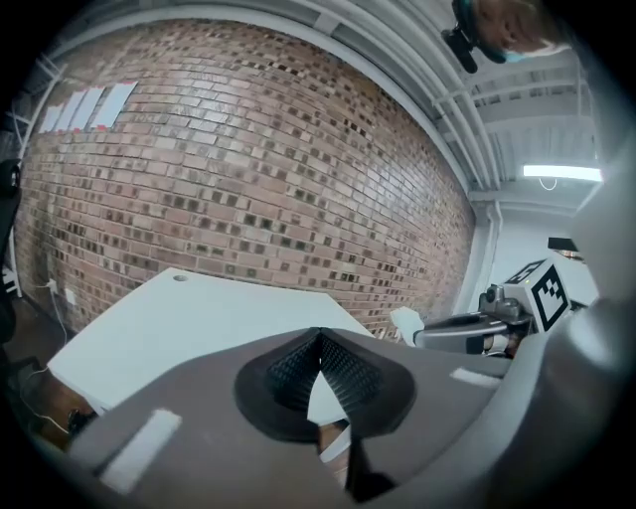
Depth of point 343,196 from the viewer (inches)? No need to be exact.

31in.

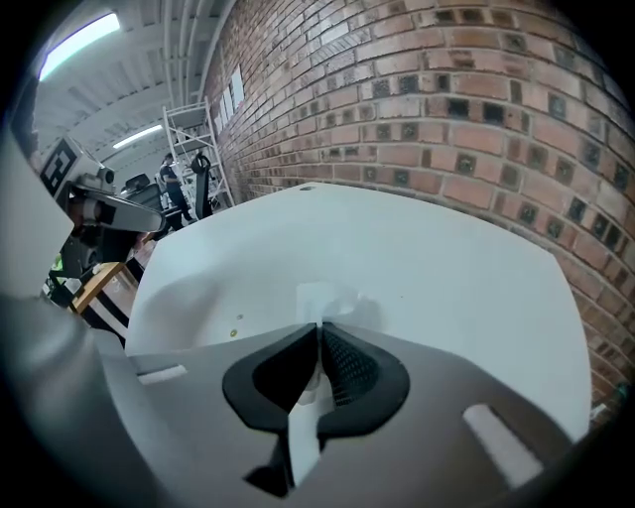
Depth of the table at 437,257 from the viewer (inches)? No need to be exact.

6in.

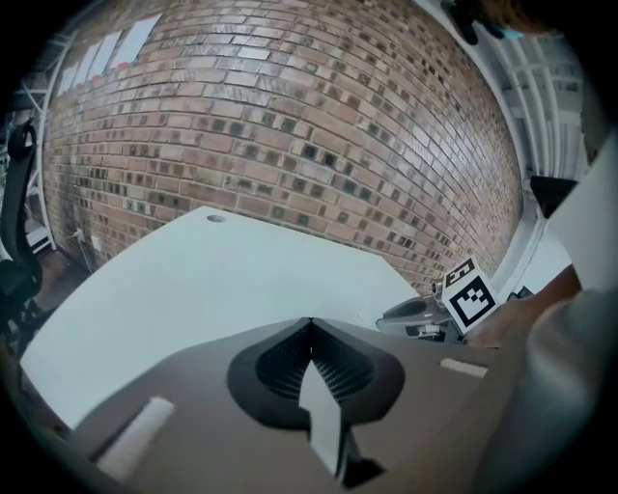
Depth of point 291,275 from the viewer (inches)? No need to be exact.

12in.

